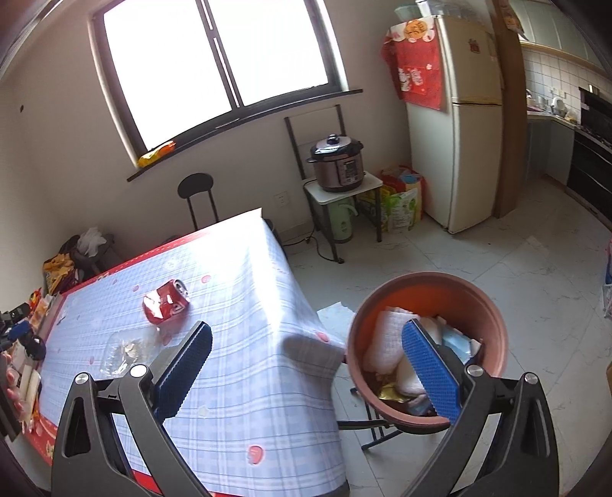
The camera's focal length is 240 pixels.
the spot at x=490, y=271 distance to camera: 41.7 in.
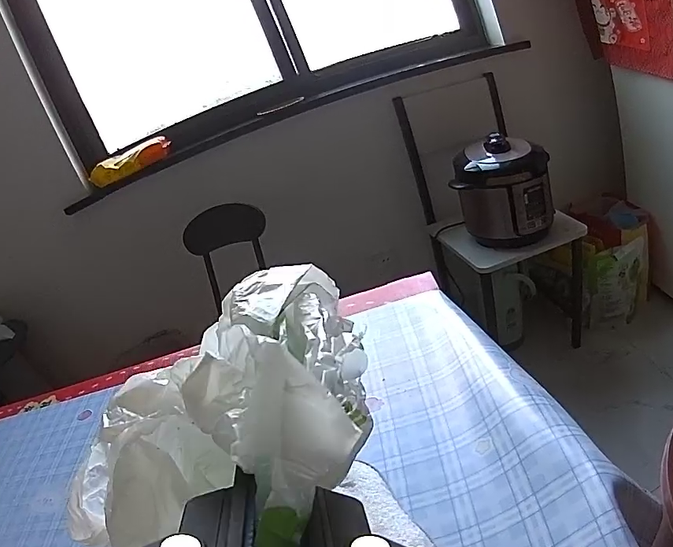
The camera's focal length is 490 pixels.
the spot at x=576, y=71 distance to camera: 58.6 in.
